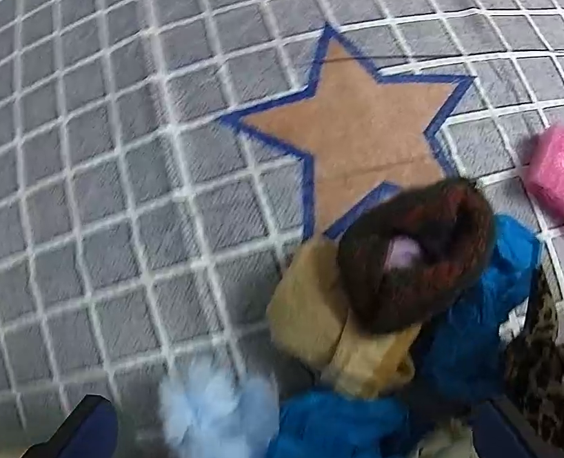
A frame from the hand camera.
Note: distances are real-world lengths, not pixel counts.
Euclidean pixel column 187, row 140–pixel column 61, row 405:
17.8 cm
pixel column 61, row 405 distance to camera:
21.7 cm
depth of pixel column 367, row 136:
24.0 cm
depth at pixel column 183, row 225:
23.6 cm
